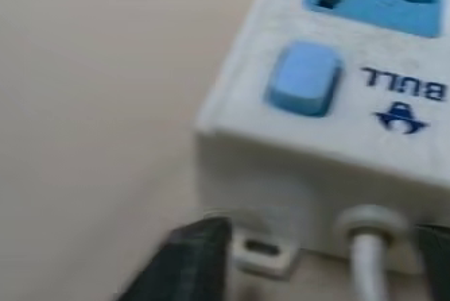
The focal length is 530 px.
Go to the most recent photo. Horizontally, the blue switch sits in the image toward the right.
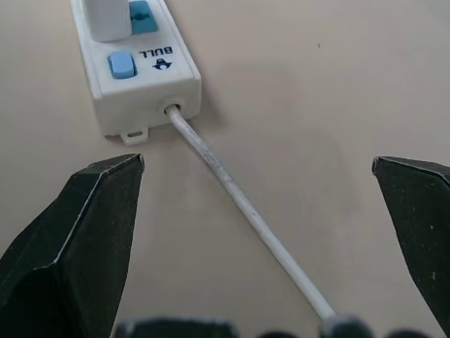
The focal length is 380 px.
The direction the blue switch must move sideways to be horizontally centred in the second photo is right.
